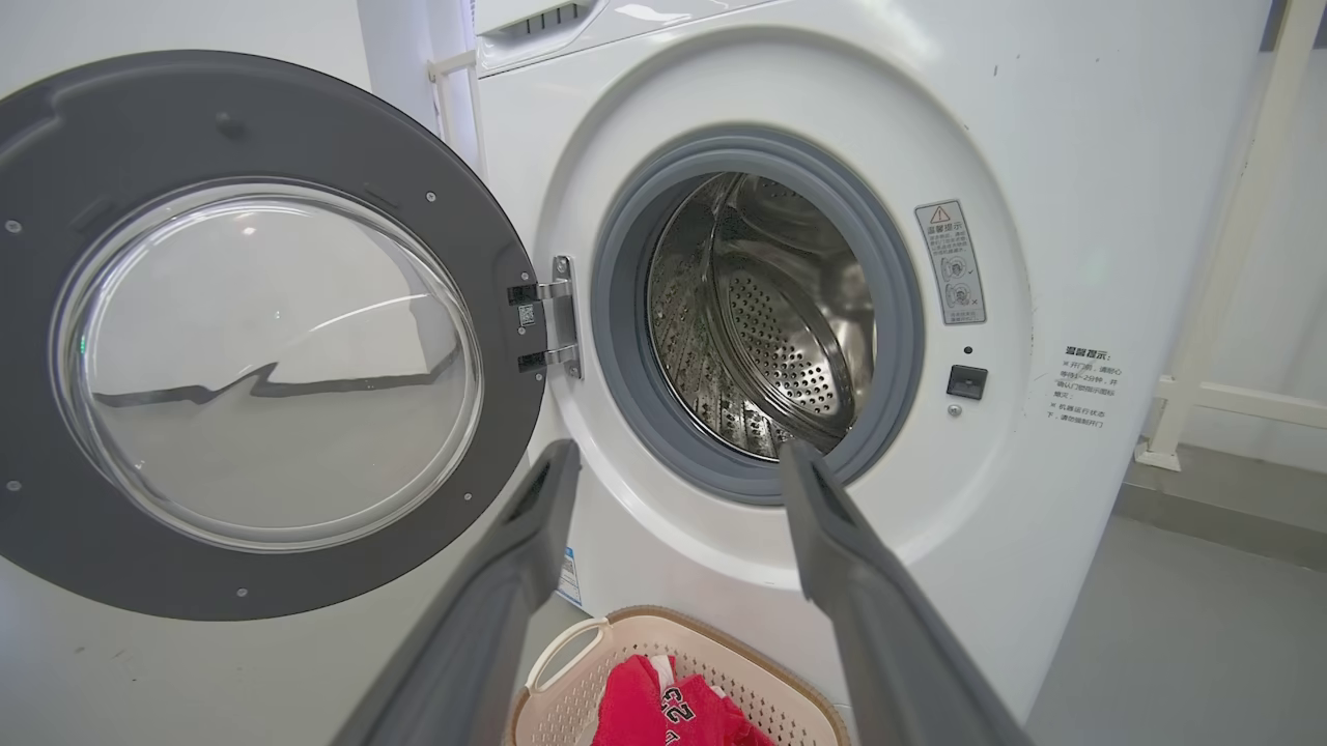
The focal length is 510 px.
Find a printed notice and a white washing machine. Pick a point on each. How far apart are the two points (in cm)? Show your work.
Printed notice: pixel (941, 221), depth ≈ 33.0 cm
White washing machine: pixel (260, 384), depth ≈ 40.6 cm
Offset across the image ≈ 52.1 cm
Depth offset = 40.6 - 33.0 = 7.6 cm
Total distance = √(offset across the image² + depth offset²) = √(52.1² + 7.6²) = 52.7 cm
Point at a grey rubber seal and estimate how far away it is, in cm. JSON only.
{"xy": [767, 153], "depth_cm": 38.6}
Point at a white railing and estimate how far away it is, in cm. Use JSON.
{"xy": [1186, 392], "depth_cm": 93.8}
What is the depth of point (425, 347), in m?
0.48
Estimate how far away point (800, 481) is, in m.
0.09
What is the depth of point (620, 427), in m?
0.60
